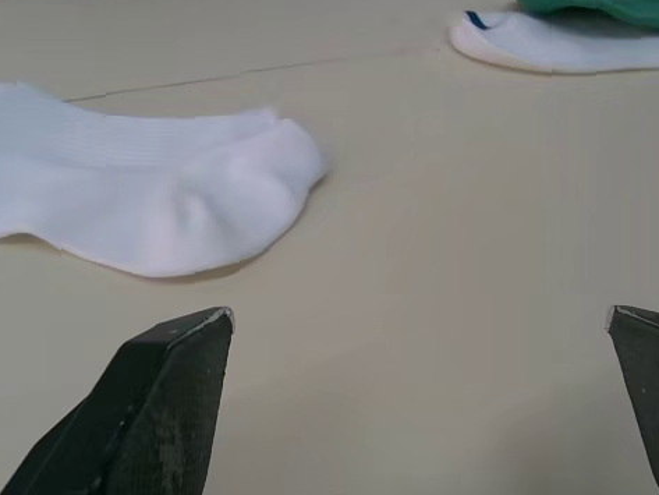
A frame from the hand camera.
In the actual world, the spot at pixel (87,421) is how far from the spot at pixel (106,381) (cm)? 0.7cm
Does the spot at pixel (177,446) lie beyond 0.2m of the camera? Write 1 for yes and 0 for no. 0
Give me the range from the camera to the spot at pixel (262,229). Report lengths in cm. 19.9cm
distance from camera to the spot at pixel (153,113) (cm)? 27.2cm
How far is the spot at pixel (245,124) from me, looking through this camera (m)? 0.249m
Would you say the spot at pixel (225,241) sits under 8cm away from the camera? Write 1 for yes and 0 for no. 0
